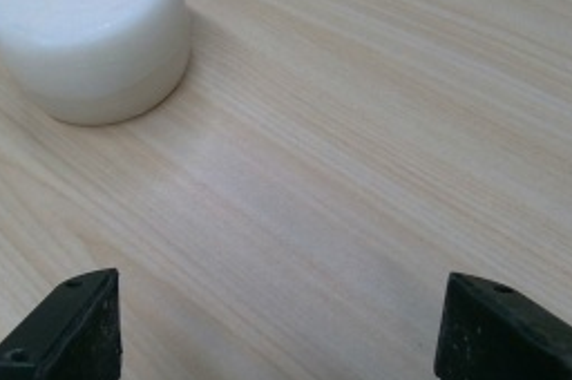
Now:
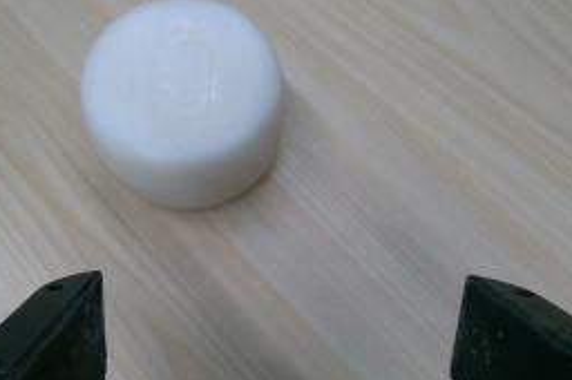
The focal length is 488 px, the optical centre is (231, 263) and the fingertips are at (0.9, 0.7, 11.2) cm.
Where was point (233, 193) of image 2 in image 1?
[149, 104]
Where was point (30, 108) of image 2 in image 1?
out of view
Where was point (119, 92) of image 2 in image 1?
out of view
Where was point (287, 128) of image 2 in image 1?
[197, 45]
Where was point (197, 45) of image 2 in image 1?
out of view
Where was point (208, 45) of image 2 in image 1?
out of view
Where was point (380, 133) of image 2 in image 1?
[292, 38]
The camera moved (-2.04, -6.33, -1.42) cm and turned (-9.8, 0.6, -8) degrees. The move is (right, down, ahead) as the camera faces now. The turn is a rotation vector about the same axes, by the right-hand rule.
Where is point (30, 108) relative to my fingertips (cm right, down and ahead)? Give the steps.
In image 1: out of view, so can't triangulate
Estimated depth ≈ 18.6 cm
Right of the camera = (x - centre x) × depth / focal length = (30 - 231) × 18.6 / 488 = -7.7 cm
Down from the camera = (y - centre y) × depth / focal length = (108 - 263) × 18.6 / 488 = -5.9 cm
From the fingertips = (right, down, depth) - fingertips = (-7.7, -5.9, 18.6) - (0.9, 0.7, 11.2) = (-8.6, -6.6, 7.4) cm
Would closing now pinch that exact spot? no
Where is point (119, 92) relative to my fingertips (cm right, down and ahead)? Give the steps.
In image 1: out of view, so can't triangulate
Estimated depth ≈ 14.7 cm
Right of the camera = (x - centre x) × depth / focal length = (119 - 231) × 14.7 / 488 = -3.4 cm
Down from the camera = (y - centre y) × depth / focal length = (92 - 263) × 14.7 / 488 = -5.2 cm
From the fingertips = (right, down, depth) - fingertips = (-3.4, -5.2, 14.7) - (0.9, 0.7, 11.2) = (-4.3, -5.9, 3.5) cm
Would closing now pinch that exact spot? no
